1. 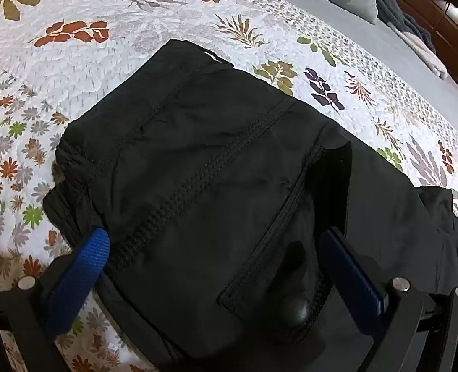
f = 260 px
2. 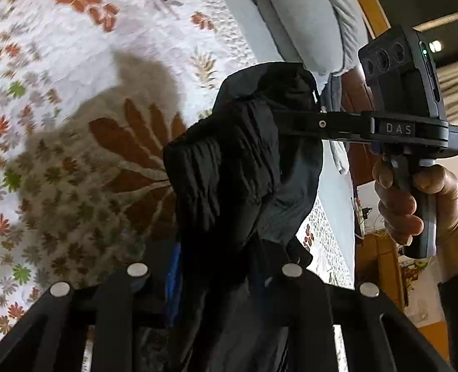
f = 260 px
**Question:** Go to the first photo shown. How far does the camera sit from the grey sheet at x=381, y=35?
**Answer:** 78.8 centimetres

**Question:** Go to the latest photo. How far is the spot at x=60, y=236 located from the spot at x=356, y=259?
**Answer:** 267.5 centimetres

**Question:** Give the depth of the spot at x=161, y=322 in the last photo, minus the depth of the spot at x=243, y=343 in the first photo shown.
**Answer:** -3.4 centimetres

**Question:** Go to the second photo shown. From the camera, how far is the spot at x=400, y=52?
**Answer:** 15.8 centimetres

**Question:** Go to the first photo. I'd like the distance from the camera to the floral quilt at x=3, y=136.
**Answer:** 11.9 centimetres

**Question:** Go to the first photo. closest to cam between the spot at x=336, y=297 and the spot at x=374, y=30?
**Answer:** The spot at x=336, y=297

